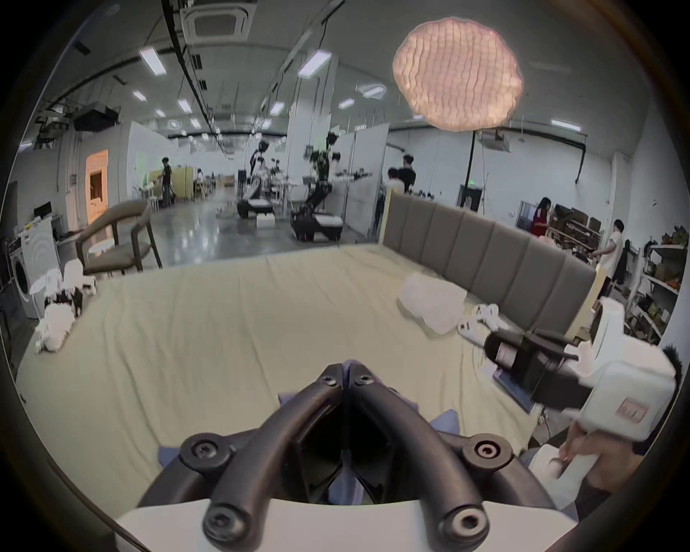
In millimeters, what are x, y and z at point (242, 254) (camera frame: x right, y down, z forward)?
(-1178, -250, 2122)

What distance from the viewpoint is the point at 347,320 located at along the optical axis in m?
0.582

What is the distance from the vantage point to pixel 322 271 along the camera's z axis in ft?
2.776

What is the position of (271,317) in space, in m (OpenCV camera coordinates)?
(-0.209, 0.115, 0.544)

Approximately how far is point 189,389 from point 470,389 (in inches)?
24.60

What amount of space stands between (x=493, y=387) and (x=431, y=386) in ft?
0.609

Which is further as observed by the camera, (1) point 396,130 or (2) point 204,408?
(1) point 396,130

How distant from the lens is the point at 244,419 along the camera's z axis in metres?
0.274

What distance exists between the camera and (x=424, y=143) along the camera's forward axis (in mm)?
6257

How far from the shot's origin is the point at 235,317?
514mm

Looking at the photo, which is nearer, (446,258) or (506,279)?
(506,279)

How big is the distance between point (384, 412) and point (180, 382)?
1.486ft

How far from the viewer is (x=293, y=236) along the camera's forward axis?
9.358 feet

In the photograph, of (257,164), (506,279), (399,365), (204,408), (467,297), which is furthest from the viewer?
(257,164)

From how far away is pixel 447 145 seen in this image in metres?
5.497

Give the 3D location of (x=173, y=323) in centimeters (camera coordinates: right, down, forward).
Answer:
(-48.1, 13.2, 42.8)

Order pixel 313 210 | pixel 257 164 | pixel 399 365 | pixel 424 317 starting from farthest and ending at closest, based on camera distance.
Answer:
pixel 257 164
pixel 313 210
pixel 424 317
pixel 399 365

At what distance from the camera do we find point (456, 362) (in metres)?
0.463

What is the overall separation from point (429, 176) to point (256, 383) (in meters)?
8.060

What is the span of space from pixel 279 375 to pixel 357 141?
3.607 m

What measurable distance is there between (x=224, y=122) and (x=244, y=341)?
26.025 ft

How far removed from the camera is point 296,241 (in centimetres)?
267.5

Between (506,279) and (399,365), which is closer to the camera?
(399,365)
